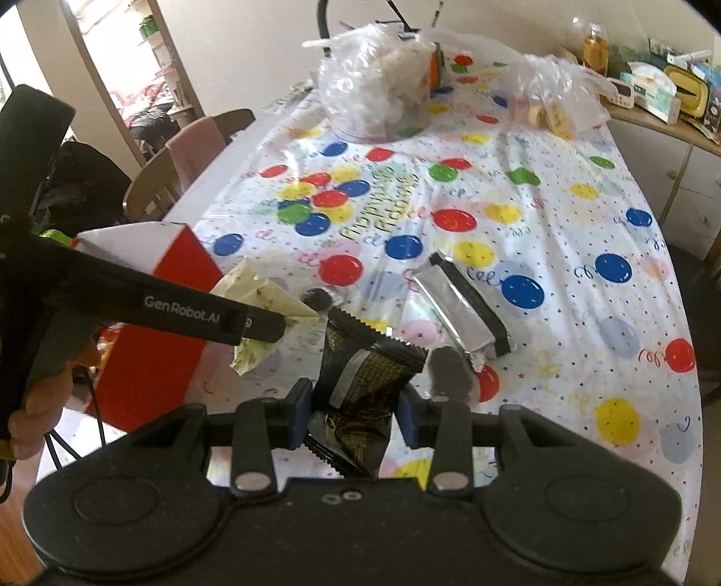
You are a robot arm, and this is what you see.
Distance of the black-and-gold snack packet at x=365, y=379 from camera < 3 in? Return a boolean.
False
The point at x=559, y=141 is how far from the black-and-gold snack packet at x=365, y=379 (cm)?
56.6 cm
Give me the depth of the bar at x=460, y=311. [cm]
28.5 cm
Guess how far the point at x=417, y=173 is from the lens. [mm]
445 mm
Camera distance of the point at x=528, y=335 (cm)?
27.7 cm
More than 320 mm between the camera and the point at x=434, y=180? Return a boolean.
True
